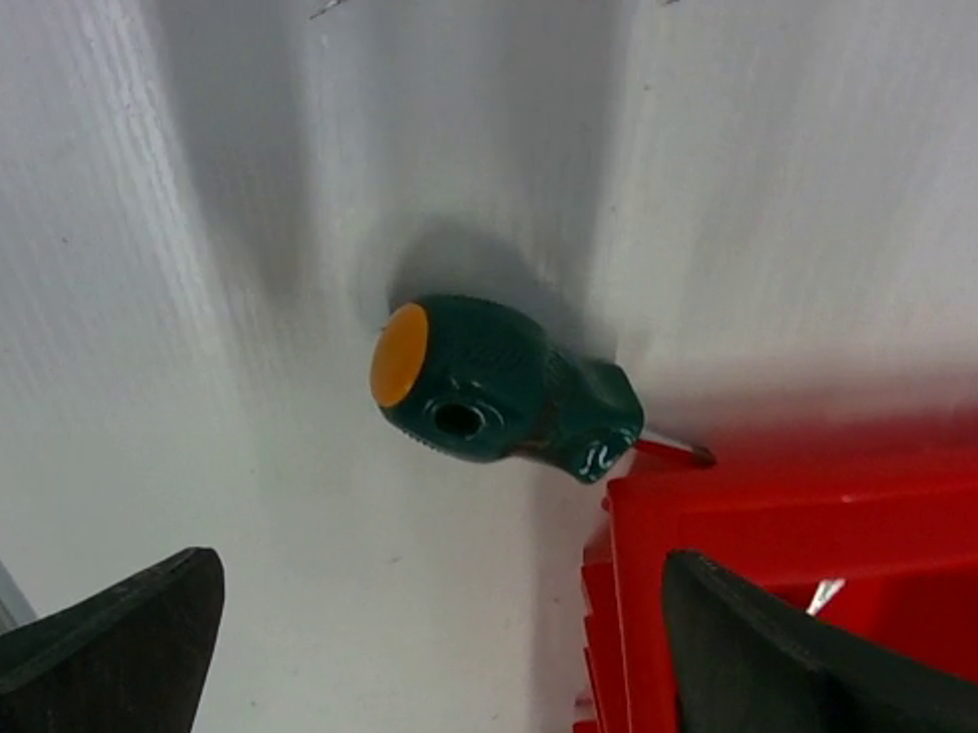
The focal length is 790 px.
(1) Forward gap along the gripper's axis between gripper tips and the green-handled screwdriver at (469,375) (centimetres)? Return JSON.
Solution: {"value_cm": 2.9}
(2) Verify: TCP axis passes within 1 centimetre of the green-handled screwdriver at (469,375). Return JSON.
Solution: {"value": false}
